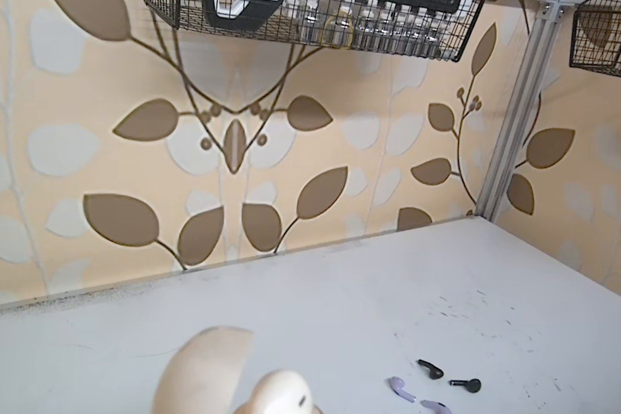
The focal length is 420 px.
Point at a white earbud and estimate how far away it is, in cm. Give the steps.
Pixel: (281, 400)
Opposite edges: (245, 408), (310, 392)
Apparent span = √((310 − 245)² + (408 − 392)²) = 67 px
Real span ≈ 1.3 cm
Distance from the camera = focal length × real span / apparent span = 420 × 1.3 / 67 = 8.1 cm
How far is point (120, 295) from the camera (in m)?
0.59
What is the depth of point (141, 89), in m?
0.54
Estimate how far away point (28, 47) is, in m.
0.47
